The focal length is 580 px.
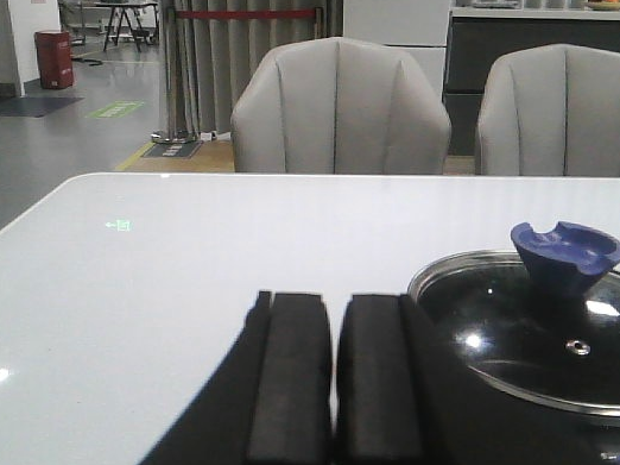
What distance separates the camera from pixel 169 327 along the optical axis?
49.9 cm

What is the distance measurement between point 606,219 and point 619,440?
1.772 feet

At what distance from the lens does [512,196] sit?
0.815 m

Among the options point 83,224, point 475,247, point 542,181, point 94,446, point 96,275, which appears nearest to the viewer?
point 94,446

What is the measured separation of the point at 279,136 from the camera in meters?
1.306

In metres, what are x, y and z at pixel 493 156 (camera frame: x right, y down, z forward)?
(0.394, -0.163, 1.231)

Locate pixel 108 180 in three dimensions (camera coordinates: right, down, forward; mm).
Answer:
(-291, -76, 856)

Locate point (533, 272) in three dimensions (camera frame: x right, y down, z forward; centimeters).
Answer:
(12.6, 2.3, 32.7)

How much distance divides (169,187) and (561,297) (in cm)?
62.0

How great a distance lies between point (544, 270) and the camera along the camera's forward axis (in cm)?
31.7

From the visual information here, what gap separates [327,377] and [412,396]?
1.3 centimetres

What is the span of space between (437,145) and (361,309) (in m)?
1.184

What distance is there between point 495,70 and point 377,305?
130.3 centimetres

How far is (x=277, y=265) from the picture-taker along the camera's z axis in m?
0.610

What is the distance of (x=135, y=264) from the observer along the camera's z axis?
60.8 cm

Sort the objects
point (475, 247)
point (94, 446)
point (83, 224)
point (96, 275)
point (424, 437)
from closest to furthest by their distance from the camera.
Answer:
1. point (424, 437)
2. point (94, 446)
3. point (96, 275)
4. point (475, 247)
5. point (83, 224)

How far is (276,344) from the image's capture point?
96mm

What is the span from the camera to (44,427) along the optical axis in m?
0.391

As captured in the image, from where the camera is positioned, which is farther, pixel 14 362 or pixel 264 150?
pixel 264 150

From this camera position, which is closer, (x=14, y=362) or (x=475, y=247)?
(x=14, y=362)

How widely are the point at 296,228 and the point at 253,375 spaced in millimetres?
614

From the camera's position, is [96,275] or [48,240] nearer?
[96,275]

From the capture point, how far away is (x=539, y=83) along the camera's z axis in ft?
4.236
